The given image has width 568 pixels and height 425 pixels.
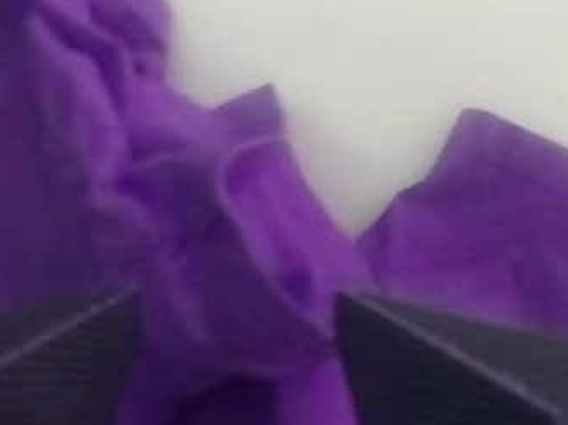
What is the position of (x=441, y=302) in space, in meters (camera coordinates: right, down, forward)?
(0.062, 0.036, 0.226)

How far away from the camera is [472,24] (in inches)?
9.57

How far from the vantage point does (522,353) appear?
6.2cm

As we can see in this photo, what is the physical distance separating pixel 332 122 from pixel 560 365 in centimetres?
19.8

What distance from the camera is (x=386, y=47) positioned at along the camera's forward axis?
9.74 inches

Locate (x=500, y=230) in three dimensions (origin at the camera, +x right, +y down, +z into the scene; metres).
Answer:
(0.086, 0.008, 0.224)

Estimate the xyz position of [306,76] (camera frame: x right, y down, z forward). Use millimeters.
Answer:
(10, -59, 250)

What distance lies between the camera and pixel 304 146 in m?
0.25

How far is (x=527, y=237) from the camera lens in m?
0.22

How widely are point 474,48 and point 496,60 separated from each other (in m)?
0.01

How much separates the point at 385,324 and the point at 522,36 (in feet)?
0.67

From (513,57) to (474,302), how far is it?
0.11m

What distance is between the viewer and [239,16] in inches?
10.13

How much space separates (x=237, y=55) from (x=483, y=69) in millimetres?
109

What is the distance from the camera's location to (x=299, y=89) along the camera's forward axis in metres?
0.25

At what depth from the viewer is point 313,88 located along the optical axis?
250 mm

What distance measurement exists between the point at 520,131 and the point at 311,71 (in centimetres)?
9.4

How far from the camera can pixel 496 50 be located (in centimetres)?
24.1
